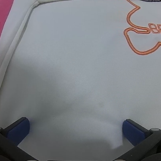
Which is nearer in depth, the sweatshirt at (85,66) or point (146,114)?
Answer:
point (146,114)
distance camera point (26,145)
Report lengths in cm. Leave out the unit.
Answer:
13.5
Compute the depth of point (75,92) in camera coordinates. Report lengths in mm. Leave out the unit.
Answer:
152
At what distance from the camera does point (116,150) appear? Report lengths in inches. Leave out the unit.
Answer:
5.1
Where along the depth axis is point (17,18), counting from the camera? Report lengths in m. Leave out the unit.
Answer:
0.190
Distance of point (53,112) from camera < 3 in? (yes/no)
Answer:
No
